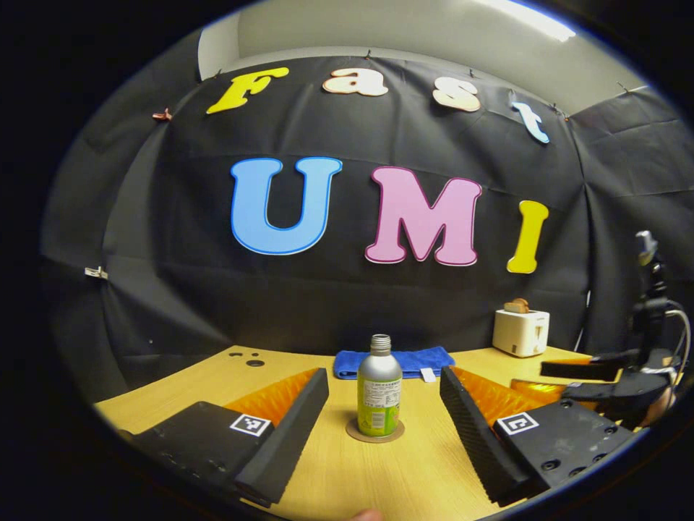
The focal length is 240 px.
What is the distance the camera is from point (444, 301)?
661 mm

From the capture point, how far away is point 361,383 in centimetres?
27.3

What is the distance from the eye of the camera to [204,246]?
0.593m

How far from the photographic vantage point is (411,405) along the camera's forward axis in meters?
0.360

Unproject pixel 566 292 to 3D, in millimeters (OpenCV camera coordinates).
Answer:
(911, 155, 633)

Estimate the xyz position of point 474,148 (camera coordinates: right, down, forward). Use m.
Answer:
(0.414, -0.439, 0.609)

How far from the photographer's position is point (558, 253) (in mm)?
647

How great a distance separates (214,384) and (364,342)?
45.7 cm

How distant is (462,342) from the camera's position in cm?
68.1

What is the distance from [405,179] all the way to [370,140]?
7.02 inches

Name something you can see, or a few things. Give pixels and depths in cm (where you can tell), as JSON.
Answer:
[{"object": "silver water bottle", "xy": [379, 391]}, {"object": "round brown coaster", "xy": [353, 435], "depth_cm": 26.2}]

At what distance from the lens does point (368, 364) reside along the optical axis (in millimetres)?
276

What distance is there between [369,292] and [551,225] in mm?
792

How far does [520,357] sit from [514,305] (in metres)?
0.216

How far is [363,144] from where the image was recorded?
23.92 inches
